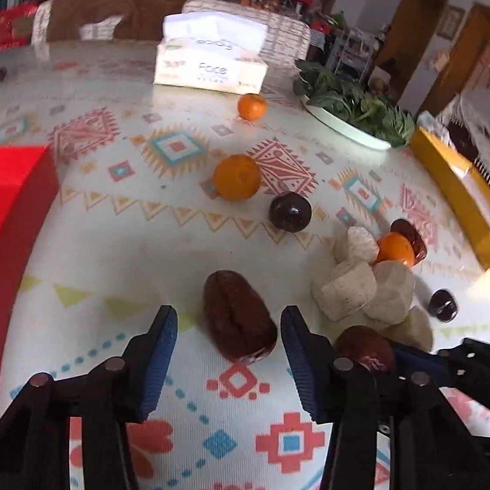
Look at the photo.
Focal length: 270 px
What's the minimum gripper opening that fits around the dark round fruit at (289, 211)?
0.029 m

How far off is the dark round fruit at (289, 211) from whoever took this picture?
0.168 m

